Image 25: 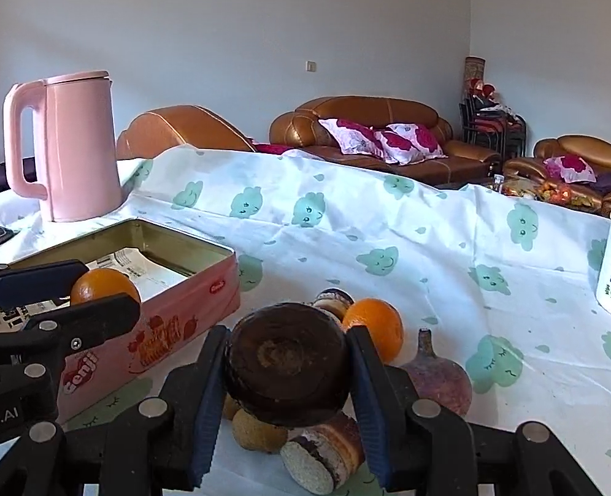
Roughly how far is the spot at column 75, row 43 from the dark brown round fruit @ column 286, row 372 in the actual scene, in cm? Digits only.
259
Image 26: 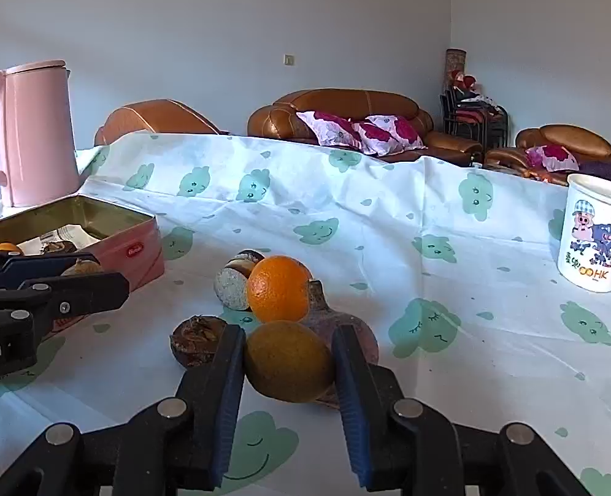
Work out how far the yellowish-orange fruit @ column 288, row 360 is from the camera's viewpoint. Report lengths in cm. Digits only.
11
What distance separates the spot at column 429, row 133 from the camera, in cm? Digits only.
352
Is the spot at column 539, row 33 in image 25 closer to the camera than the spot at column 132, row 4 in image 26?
no
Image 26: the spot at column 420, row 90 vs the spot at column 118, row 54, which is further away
spot at column 420, row 90
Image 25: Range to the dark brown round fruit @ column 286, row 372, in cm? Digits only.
10
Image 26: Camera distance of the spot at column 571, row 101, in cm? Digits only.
312
